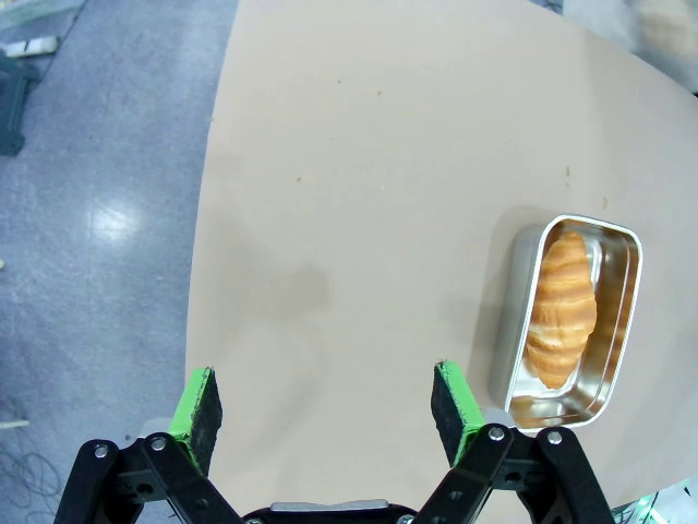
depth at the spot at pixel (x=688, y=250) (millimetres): 364
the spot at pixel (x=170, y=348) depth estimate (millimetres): 1116
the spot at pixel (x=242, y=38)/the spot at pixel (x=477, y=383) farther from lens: spot at pixel (x=477, y=383)
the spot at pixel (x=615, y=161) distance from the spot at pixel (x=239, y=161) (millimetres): 363
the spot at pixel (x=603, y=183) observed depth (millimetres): 334
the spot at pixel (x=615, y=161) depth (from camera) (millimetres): 333
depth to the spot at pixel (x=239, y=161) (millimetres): 291
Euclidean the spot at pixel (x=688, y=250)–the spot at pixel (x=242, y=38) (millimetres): 545
